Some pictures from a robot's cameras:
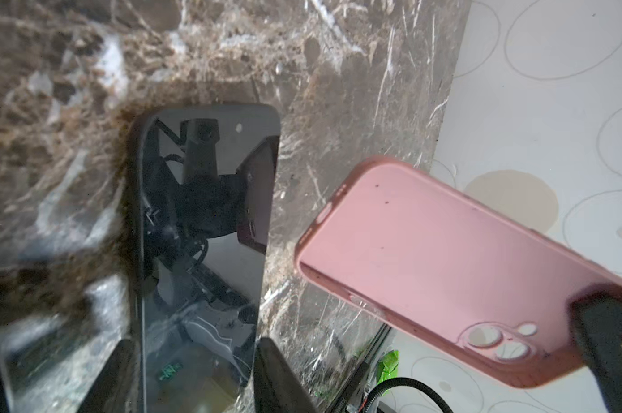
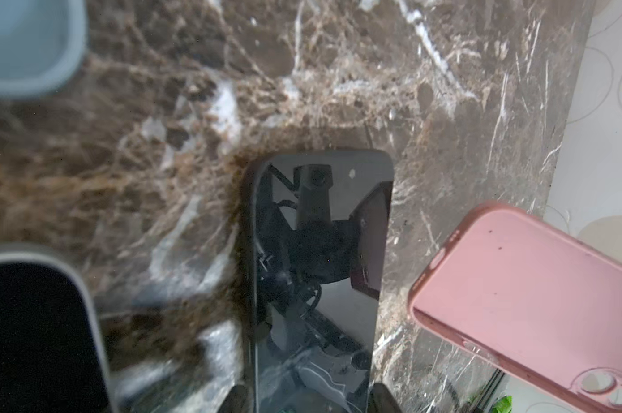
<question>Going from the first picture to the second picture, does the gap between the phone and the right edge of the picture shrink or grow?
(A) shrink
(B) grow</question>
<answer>A</answer>
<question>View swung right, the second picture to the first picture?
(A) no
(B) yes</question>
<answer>B</answer>
